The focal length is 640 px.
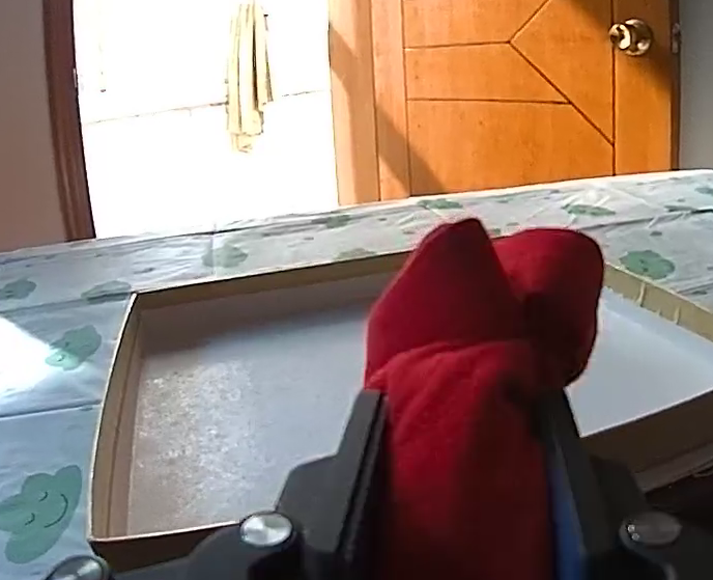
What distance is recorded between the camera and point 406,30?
1481 millimetres

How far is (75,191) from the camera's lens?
1172 mm

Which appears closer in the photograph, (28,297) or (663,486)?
(663,486)

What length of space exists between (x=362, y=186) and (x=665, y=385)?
1540 mm

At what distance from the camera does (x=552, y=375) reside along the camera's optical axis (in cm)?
10.4

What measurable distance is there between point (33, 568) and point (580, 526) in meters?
0.199

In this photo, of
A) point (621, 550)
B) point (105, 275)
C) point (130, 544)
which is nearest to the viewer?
point (621, 550)

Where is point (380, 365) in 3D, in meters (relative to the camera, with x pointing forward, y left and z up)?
(0.110, -0.004, -0.013)

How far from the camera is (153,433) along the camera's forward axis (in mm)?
267

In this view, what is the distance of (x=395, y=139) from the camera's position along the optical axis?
5.261 ft

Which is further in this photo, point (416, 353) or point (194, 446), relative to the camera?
point (194, 446)

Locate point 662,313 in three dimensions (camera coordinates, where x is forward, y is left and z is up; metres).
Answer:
(0.316, -0.163, -0.014)

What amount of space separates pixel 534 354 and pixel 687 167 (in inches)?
44.26

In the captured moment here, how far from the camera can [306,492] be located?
0.081 metres

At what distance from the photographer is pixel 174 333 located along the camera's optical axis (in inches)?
14.70

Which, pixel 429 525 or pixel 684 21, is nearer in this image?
pixel 429 525

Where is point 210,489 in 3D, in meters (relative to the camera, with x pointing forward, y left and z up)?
(0.228, 0.056, -0.074)

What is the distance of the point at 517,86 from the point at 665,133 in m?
0.348

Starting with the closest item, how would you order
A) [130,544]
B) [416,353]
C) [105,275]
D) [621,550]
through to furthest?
[621,550]
[416,353]
[130,544]
[105,275]

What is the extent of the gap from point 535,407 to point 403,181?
1547 millimetres

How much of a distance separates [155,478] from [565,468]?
19.6 centimetres

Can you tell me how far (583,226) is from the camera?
1.786 ft

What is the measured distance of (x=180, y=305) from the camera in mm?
385
